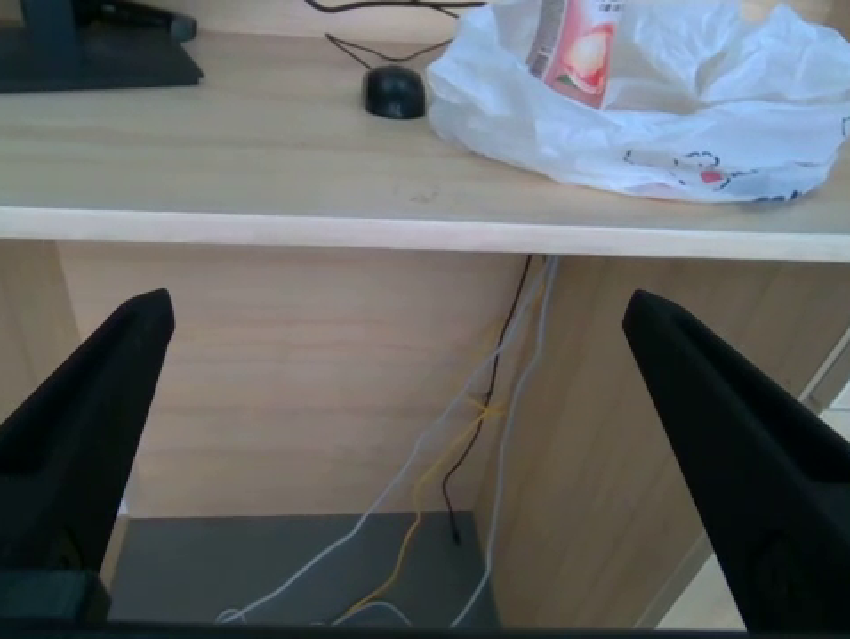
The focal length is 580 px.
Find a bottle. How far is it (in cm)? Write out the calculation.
Pixel: (568, 61)
Edge pixels: (536, 38), (609, 54)
Size in the image = √((609 - 536)² + (54 - 38)²) = 75 px
Real size ≈ 5.5 cm
Depth = focal length × real size / size in the image = 580 × 5.5 / 75 = 42.5 cm
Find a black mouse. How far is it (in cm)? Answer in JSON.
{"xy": [393, 82], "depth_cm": 49.2}
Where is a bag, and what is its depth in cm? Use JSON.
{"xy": [699, 116], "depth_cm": 36.2}
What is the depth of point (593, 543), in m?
0.793
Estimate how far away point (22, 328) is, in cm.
74.9
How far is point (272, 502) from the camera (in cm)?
124.9
